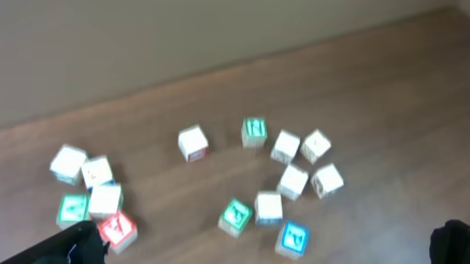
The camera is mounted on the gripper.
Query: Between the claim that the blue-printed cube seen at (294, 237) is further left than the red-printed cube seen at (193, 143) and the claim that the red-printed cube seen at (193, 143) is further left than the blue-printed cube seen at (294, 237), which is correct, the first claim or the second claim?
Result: The second claim
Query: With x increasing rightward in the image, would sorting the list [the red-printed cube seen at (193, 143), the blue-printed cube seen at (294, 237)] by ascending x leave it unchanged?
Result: Yes
